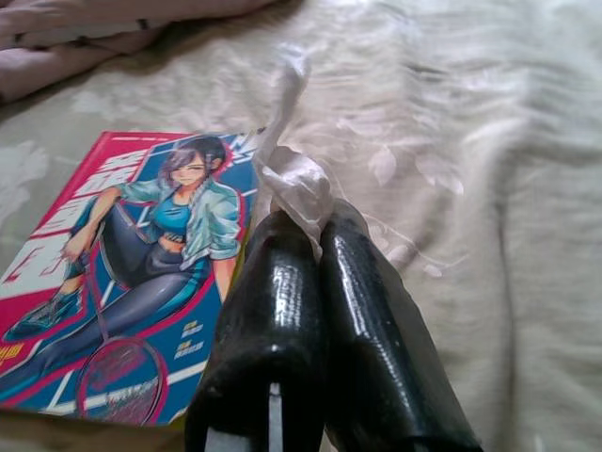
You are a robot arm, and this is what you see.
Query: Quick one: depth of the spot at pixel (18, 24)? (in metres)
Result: 0.368 metres
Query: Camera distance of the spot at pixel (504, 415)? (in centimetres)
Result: 18.5 centimetres
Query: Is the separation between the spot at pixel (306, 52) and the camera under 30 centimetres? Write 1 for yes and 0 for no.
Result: 0
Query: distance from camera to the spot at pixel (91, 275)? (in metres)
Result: 0.231 metres
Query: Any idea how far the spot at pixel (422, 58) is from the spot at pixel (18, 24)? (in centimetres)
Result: 39.8 centimetres
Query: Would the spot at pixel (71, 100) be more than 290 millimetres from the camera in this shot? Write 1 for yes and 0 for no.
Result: 1
